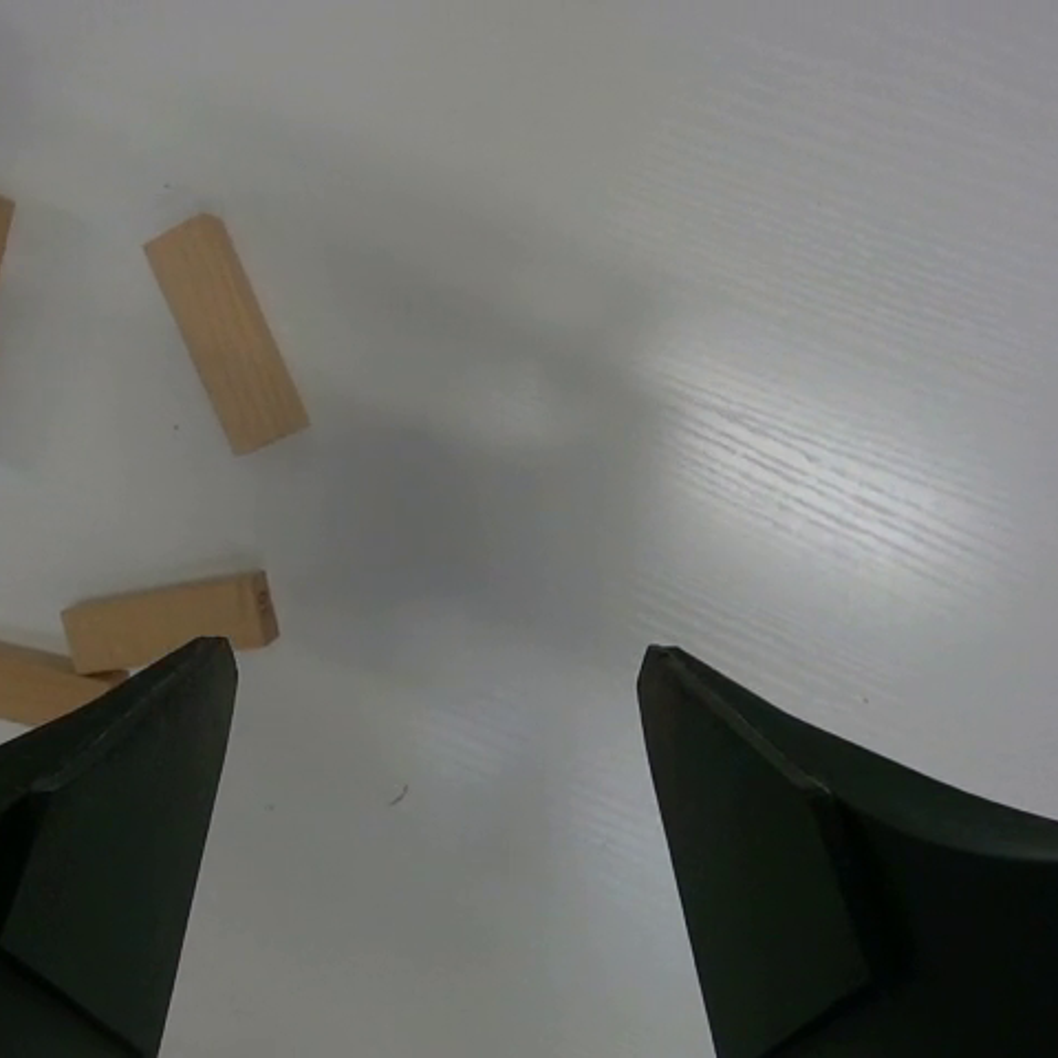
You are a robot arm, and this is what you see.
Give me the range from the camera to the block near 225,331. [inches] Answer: 11.1 inches or so.
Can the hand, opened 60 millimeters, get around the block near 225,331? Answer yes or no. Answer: yes
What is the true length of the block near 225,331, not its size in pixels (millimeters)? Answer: That's around 76 millimeters.
